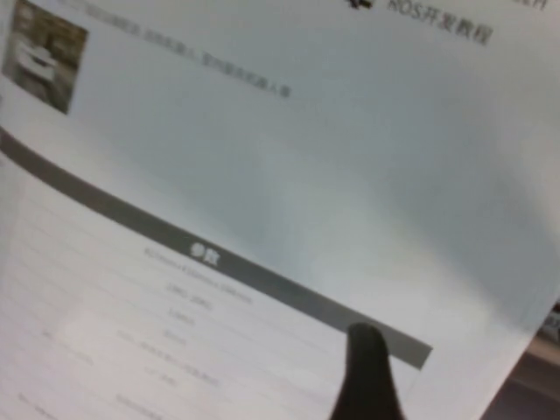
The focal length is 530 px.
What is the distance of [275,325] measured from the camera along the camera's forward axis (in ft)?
0.535

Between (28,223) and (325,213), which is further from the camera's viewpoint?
(28,223)

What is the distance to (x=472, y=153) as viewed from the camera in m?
0.134

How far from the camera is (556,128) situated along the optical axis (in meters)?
0.126

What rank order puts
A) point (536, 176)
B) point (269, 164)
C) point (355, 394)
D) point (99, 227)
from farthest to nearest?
point (99, 227) > point (269, 164) > point (536, 176) > point (355, 394)

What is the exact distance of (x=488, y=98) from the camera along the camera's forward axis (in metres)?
0.130

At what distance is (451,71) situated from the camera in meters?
0.133

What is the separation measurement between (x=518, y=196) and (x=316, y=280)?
0.058m

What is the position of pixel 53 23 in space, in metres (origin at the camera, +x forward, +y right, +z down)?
(0.173, -0.073, -0.064)

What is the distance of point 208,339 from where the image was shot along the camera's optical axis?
17.3 centimetres

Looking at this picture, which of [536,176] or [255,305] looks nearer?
[536,176]

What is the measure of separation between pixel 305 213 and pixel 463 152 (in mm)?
45

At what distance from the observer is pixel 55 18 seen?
17.3cm

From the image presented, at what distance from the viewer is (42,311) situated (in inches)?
7.83

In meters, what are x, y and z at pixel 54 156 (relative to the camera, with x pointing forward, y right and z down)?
(0.183, -0.076, -0.022)

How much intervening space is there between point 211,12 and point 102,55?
0.040 meters

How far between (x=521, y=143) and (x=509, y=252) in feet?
0.089

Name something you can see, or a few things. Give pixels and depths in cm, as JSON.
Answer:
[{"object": "page", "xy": [263, 175], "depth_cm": 15.5}]
